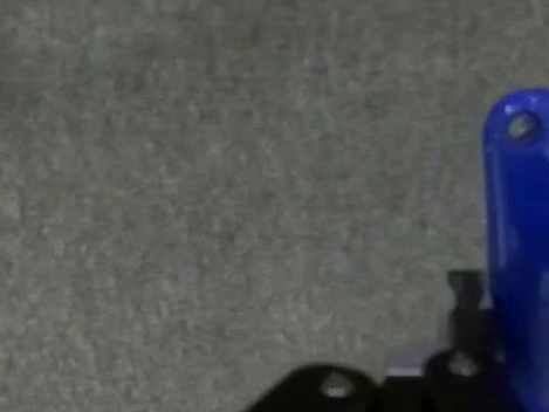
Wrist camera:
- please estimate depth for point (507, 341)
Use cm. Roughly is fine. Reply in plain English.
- The depth of point (507, 341) is 15 cm.
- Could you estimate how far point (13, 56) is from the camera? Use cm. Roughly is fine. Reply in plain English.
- Point (13, 56) appears at a camera distance of 31 cm.
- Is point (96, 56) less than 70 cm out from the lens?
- Yes.
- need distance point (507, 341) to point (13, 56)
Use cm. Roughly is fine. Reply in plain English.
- The real-world distance between point (507, 341) and point (13, 56) is approximately 22 cm.
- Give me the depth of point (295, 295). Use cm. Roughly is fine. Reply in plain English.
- Point (295, 295) appears at a camera distance of 32 cm.
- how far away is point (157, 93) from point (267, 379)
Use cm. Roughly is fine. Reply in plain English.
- Straight-line distance, point (267, 379) to point (157, 93): 11 cm.
